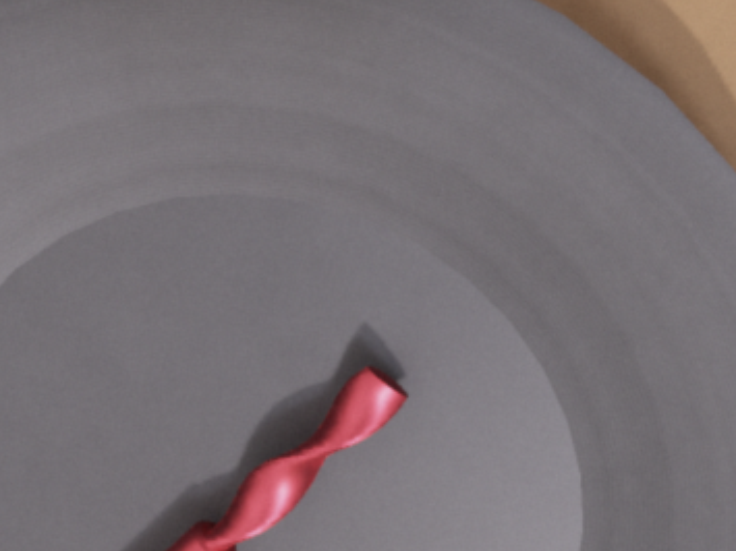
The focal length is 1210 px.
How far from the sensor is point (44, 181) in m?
0.212

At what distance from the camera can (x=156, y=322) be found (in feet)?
0.721

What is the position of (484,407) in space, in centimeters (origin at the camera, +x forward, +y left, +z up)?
(21.7, -2.1, -2.4)

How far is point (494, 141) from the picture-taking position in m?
0.195

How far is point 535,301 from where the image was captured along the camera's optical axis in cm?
20.8

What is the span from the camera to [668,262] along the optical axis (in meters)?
0.194

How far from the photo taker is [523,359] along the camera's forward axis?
0.701ft

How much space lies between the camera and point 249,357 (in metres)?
0.220

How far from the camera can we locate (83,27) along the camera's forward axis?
195 mm
